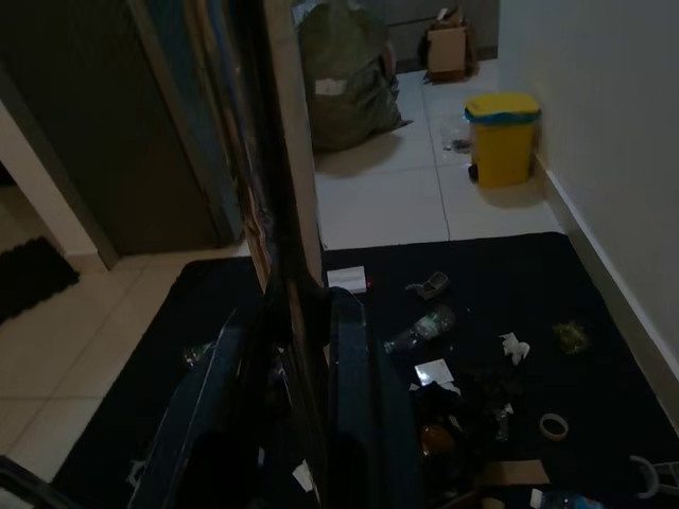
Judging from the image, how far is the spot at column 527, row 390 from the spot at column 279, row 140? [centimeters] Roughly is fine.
93
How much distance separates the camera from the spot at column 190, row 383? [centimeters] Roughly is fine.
8
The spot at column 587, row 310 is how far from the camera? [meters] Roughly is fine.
0.99
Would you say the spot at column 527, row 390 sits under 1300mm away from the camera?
Yep.
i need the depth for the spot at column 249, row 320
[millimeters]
96
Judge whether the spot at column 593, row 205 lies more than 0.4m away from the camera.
Yep.
